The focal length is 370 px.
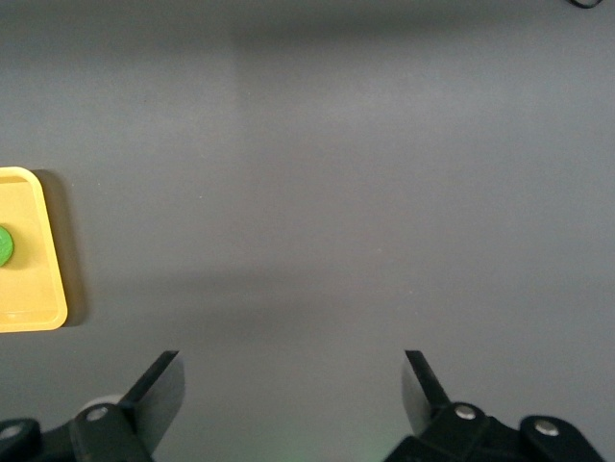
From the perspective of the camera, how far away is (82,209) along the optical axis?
1.951 feet

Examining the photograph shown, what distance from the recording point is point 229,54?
1.770 feet

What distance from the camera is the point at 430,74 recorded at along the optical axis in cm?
53.3

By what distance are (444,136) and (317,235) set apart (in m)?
0.241

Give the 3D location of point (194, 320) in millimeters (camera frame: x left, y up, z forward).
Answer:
(194, -147, 623)

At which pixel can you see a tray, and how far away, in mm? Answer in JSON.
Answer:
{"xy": [39, 279], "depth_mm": 619}

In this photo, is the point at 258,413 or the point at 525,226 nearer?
the point at 525,226

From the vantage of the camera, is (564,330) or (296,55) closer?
(296,55)

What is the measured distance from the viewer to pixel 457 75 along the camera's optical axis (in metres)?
0.531

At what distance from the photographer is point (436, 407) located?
0.369ft

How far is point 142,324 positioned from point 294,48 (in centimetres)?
50.5

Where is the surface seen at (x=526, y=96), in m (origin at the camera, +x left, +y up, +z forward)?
(-0.313, 0.196, 0.533)

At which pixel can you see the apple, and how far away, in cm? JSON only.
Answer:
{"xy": [5, 247], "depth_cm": 59.0}

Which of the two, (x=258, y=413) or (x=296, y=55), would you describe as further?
(x=258, y=413)

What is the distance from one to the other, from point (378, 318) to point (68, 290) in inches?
20.50

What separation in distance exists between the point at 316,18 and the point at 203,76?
0.184 meters

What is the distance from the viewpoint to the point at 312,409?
0.646 meters

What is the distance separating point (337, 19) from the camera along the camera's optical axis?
0.524m

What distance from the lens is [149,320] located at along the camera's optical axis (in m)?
0.627
